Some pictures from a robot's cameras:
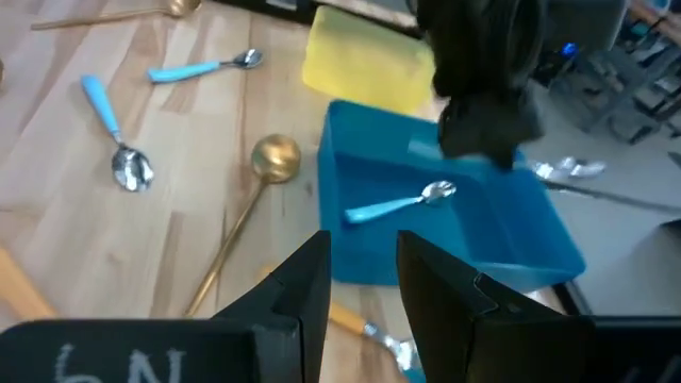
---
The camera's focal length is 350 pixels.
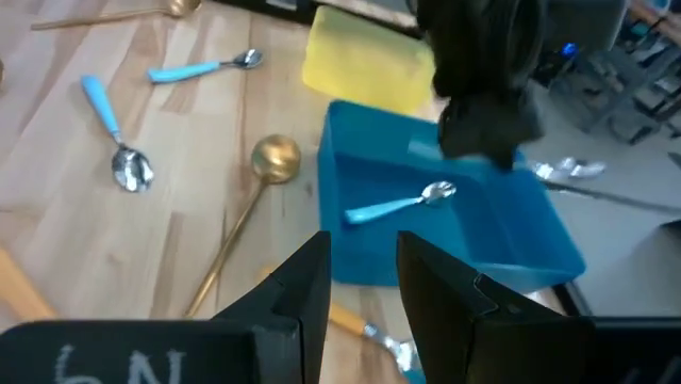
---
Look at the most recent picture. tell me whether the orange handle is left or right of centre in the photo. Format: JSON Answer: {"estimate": "left"}
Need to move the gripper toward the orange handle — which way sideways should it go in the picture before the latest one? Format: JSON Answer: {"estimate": "left"}
